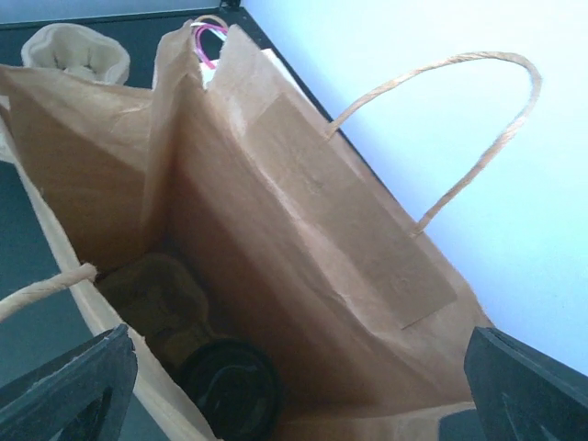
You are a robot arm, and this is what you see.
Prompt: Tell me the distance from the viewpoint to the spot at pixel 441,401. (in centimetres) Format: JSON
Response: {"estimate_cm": 20.4}

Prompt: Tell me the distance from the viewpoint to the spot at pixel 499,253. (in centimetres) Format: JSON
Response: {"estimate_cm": 54.7}

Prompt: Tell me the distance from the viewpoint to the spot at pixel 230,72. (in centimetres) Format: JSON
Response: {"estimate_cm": 22.0}

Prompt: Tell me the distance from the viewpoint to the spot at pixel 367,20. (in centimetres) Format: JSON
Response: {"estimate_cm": 56.3}

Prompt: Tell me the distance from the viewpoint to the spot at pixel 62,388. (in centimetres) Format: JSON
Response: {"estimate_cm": 6.7}

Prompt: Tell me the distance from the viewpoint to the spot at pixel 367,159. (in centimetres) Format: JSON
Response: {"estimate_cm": 66.6}

